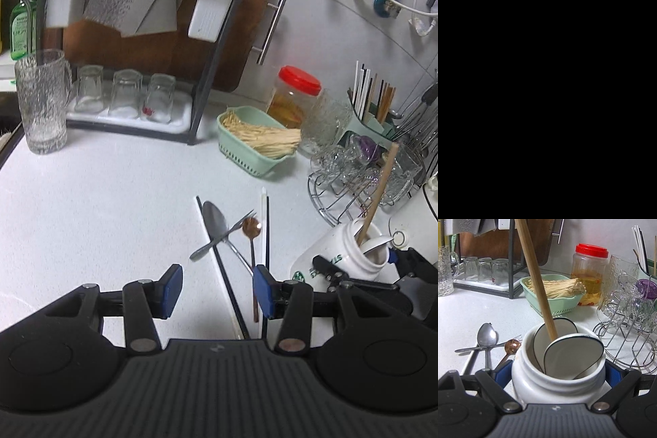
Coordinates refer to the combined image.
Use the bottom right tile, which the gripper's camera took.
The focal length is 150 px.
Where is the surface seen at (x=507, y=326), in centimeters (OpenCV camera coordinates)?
(-8.8, -0.3, 32.6)

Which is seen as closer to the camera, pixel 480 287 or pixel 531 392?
pixel 531 392

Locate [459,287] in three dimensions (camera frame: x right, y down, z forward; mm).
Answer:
(-314, -141, 460)

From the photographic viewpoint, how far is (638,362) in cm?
26.5

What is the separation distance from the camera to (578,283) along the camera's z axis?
12.51 inches

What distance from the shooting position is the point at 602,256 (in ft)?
1.139

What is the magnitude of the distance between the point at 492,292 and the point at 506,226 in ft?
0.642

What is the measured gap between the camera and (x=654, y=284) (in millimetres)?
251

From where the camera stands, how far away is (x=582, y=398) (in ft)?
0.295

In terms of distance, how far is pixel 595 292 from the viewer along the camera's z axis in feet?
1.358

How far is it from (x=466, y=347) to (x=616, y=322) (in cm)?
31.9

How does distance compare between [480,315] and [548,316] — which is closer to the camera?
[548,316]

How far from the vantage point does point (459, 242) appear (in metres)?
0.438

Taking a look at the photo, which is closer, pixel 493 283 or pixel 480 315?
pixel 480 315

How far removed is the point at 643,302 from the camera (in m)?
0.254

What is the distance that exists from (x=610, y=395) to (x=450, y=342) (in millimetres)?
312

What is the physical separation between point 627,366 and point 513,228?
1.290 feet
